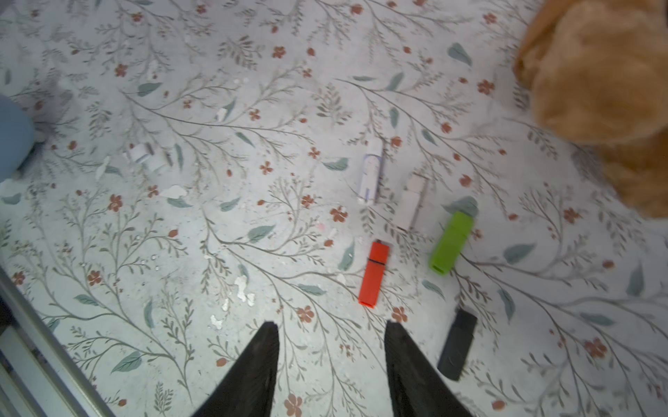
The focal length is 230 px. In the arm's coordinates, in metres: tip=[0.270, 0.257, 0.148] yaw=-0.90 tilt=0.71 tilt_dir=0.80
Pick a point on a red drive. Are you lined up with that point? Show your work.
Red drive: at (370, 290)
Where the gripper would land if lowered straight down: (347, 295)
Offset right in the image ≈ 0.021 m
Offset up in the image ≈ 0.006 m
Image right, in the arm's axes = (cos(yaw), sin(yaw)) = (cos(-0.90), sin(-0.90)) = (0.622, -0.783)
Image up, in the arm's axes = (-sin(yaw), cos(yaw)) = (0.783, 0.622)
Move = offset right · image right + offset up · image up = 0.021 · (0.622, -0.783) + 0.006 · (0.783, 0.622) = (0.018, -0.013) m
New position = tip + move = (0.270, 0.257) + (0.018, -0.013) = (0.288, 0.244) m
Length of the move = √(0.018² + (-0.013)²) = 0.022 m
Lined up (within 0.02 m)? 0.022 ≥ 0.02, so no
